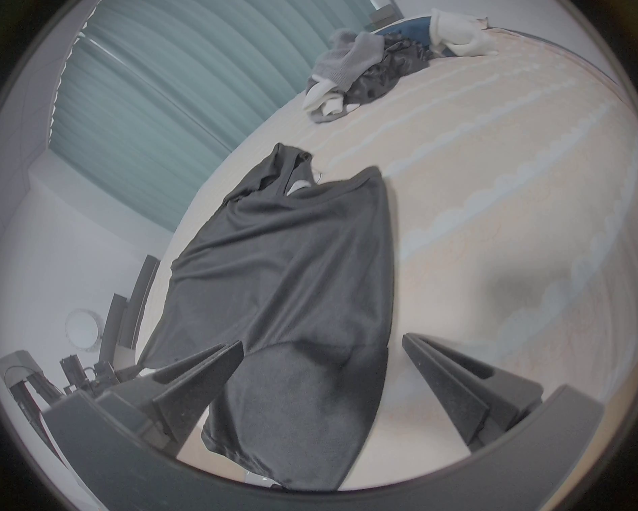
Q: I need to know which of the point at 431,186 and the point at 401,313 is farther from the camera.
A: point at 431,186
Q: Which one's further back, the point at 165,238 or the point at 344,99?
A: point at 165,238
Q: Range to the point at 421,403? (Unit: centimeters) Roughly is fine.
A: 7
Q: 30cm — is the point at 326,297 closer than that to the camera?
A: yes
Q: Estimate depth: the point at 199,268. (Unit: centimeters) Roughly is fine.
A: 32
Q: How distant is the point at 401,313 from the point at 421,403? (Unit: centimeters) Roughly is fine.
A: 5
